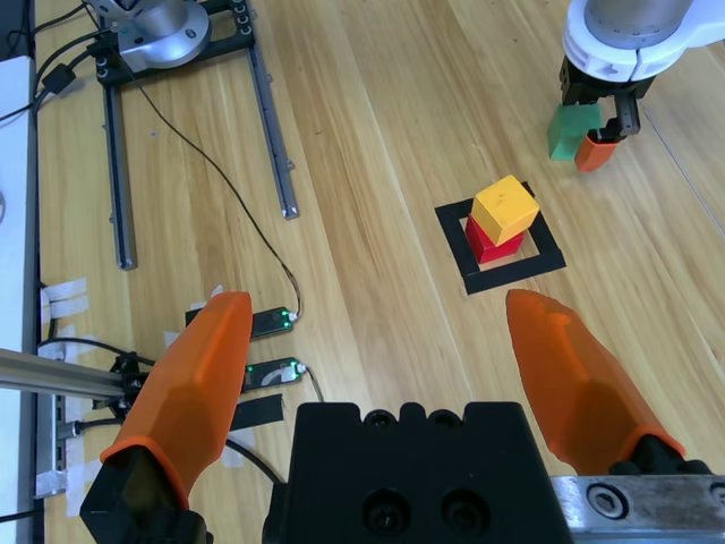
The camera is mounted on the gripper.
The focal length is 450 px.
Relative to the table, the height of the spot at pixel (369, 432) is 346 millimetres.
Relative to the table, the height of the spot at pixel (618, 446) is 321 millimetres.
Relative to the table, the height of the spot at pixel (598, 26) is 168 millimetres.
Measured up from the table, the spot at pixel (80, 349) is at 0 millimetres.
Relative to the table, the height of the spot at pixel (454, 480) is 350 millimetres.
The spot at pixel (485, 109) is 0 millimetres above the table.
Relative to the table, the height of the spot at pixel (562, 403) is 308 millimetres.
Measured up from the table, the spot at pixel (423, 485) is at 352 millimetres.
